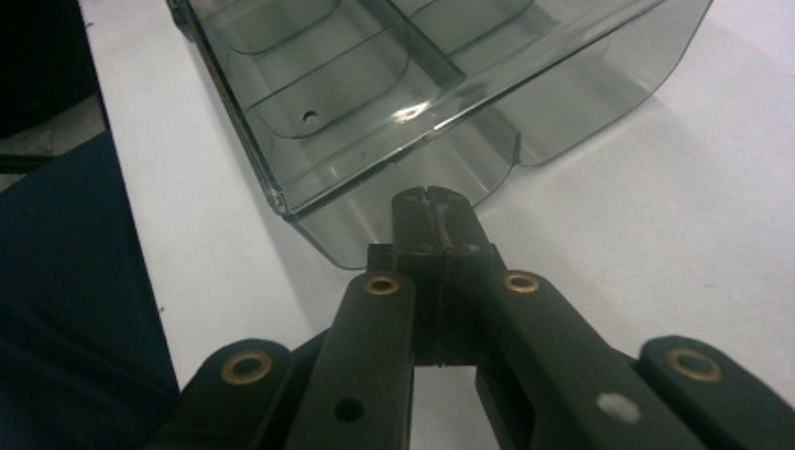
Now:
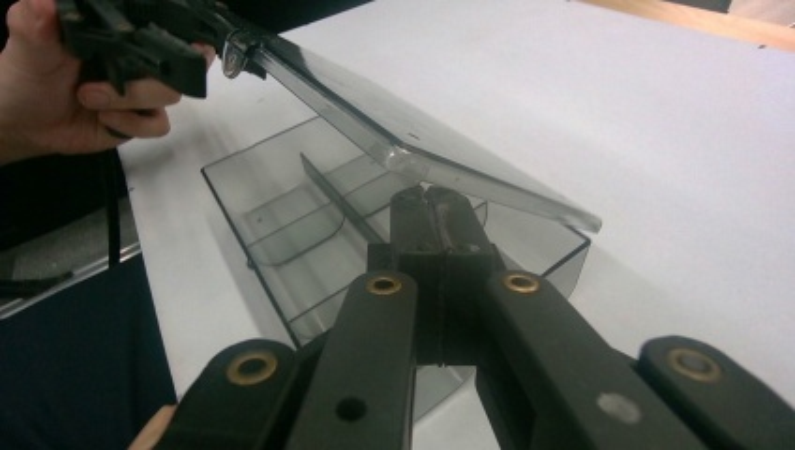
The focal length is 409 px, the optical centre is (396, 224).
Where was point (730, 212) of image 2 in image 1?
out of view
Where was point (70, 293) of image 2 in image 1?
[53, 170]
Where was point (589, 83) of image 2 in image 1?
out of view
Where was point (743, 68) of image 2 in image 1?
out of view
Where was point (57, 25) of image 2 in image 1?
out of view
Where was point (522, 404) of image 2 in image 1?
on the gripper
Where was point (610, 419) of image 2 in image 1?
on the gripper
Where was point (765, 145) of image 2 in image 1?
out of view
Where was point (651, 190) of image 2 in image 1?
out of view
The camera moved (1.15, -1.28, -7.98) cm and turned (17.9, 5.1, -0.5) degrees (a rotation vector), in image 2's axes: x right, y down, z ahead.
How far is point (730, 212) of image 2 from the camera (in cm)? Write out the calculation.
Match in image 1: out of view, so can't triangulate
Depth by eye ≈ 22.5 cm
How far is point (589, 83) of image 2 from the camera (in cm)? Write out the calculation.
Match in image 1: out of view, so can't triangulate
Depth by eye ≈ 33.7 cm
